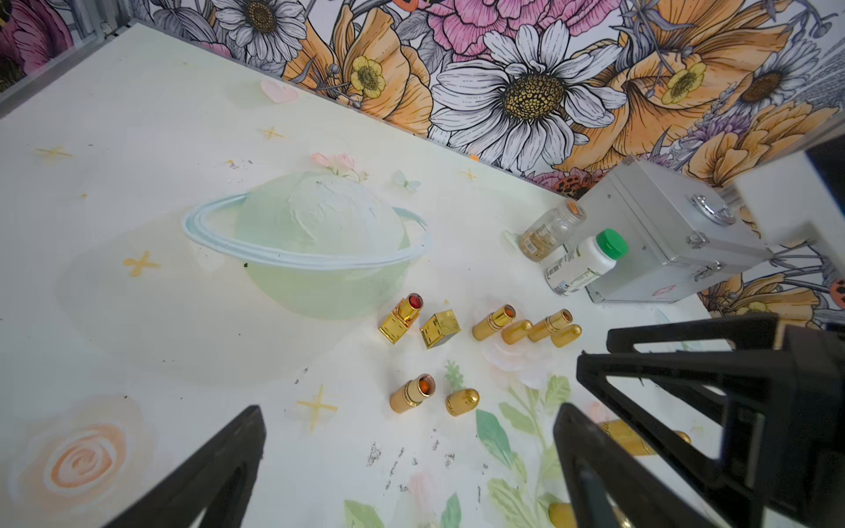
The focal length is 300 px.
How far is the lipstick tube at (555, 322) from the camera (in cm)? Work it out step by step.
Physical span: about 5.9 cm
Opposite edges: (528, 336), (571, 315)
Span in pixels = sqrt((571 - 528)^2 + (336 - 315)^2) = 48 px
Distance = focal length * physical span / span in pixels = 300 * 5.9 / 48 = 36.9 cm
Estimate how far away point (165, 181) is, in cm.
30.0
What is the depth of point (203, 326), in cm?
24.6
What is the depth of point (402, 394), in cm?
25.4
